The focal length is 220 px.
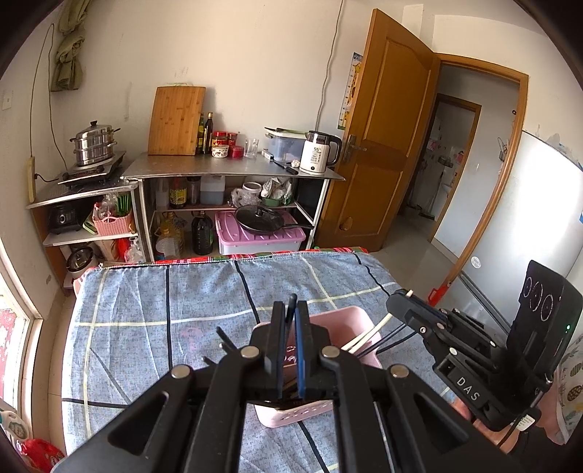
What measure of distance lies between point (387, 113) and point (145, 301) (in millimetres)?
1623

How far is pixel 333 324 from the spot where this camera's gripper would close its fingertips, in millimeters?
168

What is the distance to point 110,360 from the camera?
0.245 meters

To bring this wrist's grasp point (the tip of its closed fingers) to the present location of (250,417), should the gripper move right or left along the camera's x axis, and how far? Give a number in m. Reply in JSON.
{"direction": "left", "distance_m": 0.053}

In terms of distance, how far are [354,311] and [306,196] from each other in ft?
4.399

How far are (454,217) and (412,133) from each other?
1490 mm

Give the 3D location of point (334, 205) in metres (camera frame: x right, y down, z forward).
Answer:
(0.321, -0.314, 1.516)

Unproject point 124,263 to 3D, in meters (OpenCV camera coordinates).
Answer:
(-1.071, 0.085, 1.183)

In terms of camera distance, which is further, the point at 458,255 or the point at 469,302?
the point at 458,255

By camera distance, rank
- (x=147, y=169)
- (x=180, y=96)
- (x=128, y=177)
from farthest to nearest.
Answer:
(x=180, y=96) > (x=147, y=169) > (x=128, y=177)

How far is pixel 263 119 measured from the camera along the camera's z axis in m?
1.301

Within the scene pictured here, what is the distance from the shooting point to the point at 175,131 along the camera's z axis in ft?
3.510

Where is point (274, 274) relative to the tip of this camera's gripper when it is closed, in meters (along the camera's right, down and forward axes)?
(-0.030, 0.018, 0.367)

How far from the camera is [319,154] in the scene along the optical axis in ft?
3.695

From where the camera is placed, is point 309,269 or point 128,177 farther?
point 128,177

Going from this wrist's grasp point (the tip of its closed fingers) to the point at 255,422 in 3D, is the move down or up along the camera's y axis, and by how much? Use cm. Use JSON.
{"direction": "down", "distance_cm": 20.7}

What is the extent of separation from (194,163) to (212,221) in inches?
20.17

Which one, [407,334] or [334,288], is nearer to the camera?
[407,334]

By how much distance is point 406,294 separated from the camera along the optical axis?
0.162 meters

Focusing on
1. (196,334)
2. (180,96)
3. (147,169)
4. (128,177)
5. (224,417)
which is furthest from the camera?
(180,96)

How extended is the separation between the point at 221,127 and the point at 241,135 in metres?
0.145

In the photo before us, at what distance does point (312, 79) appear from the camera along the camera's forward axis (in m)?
1.223

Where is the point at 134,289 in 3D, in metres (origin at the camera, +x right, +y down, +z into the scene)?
(-0.314, 0.079, 0.374)

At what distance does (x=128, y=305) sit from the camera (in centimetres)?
34.3

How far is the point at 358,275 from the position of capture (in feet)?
1.842

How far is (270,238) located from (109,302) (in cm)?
102.6

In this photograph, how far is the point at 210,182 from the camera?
1.294 meters
